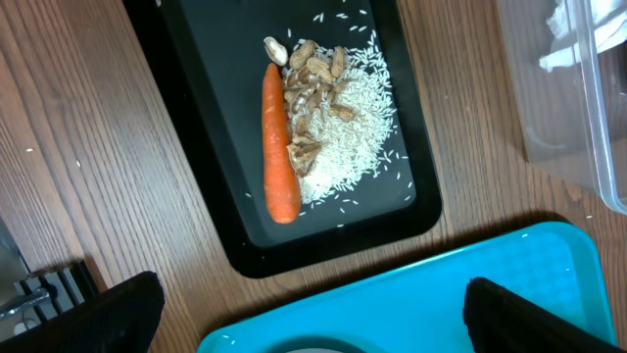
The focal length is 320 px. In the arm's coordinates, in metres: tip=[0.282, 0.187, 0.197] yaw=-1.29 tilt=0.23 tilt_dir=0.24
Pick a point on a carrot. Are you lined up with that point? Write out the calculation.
Carrot: at (281, 186)
Going straight down, the gripper lands at: (312, 170)
Error right in the image ≈ -0.025 m
Error up in the image ≈ -0.014 m
Image right, in the arm's axes = (cos(yaw), sin(yaw)) = (cos(-1.29), sin(-1.29)) = (0.277, -0.961)
Image up, in the arm's axes = (-sin(yaw), cos(yaw)) = (0.961, 0.277)
Move = error right × image right + error up × image up = -0.025 × (0.277, -0.961) + (-0.014) × (0.961, 0.277) = (-0.020, 0.020) m
New position = tip + move = (0.282, 0.187) + (-0.020, 0.020) = (0.262, 0.207) m
Length of the move = √((-0.020)² + 0.020²) = 0.028 m
Lined up (within 0.02 m)? 0.028 ≥ 0.02, so no
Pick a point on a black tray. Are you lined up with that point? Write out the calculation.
Black tray: at (201, 35)
Going straight down, the gripper lands at: (312, 170)
Error right in the image ≈ -0.094 m
Error up in the image ≈ 0.110 m
Image right, in the arm's axes = (cos(yaw), sin(yaw)) = (cos(-1.29), sin(-1.29)) = (0.277, -0.961)
Image up, in the arm's axes = (-sin(yaw), cos(yaw)) = (0.961, 0.277)
Move = error right × image right + error up × image up = -0.094 × (0.277, -0.961) + 0.110 × (0.961, 0.277) = (0.080, 0.121) m
New position = tip + move = (0.282, 0.187) + (0.080, 0.121) = (0.362, 0.308) m
Length of the move = √(0.080² + 0.121²) = 0.145 m
Lined up (within 0.02 m)? 0.145 ≥ 0.02, so no
